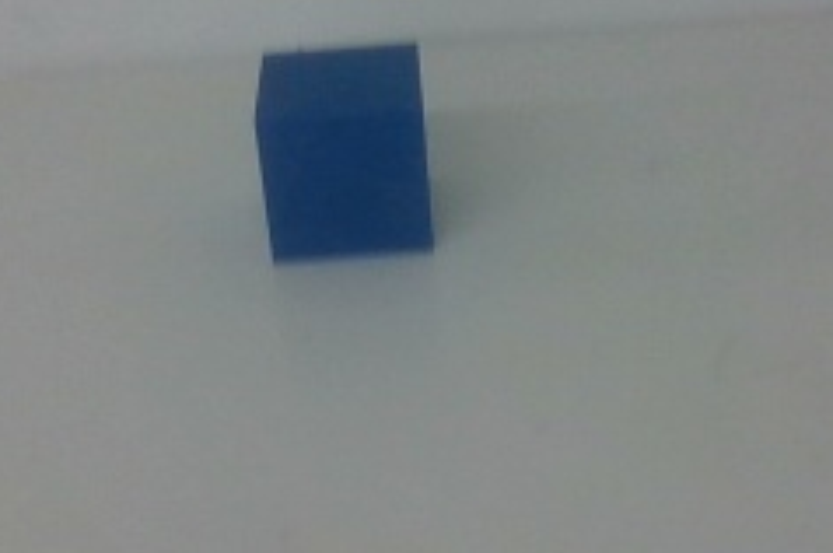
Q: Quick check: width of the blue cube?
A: approximately 0.049 metres
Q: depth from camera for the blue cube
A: approximately 0.474 metres
